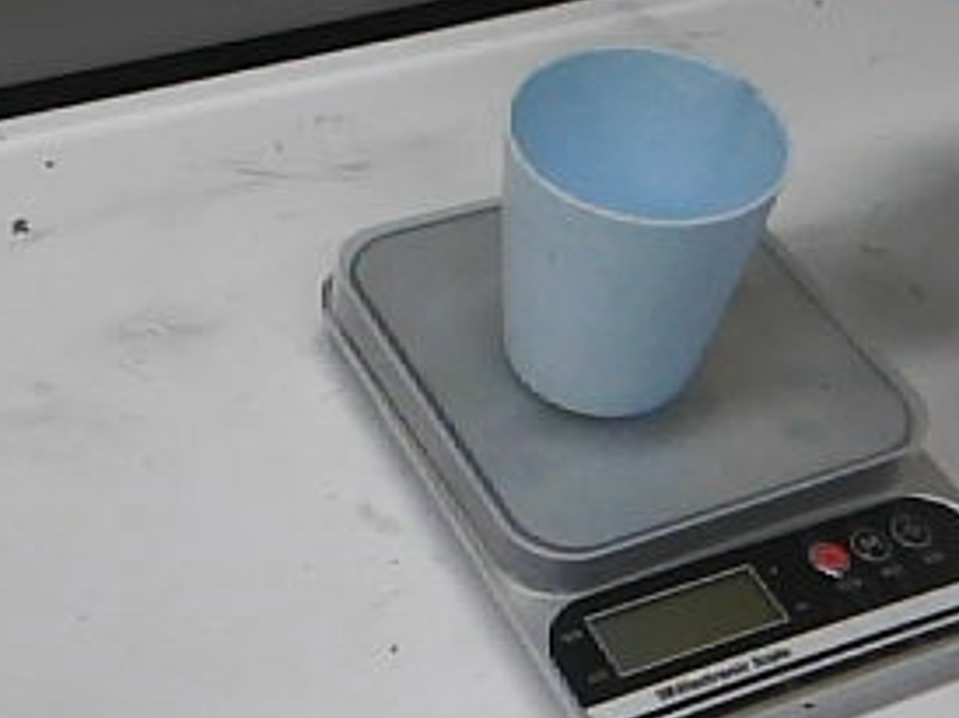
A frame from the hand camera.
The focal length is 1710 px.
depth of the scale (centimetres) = 48.2
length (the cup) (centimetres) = 10.0
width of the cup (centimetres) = 6.6
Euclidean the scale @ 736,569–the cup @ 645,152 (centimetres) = 12.0
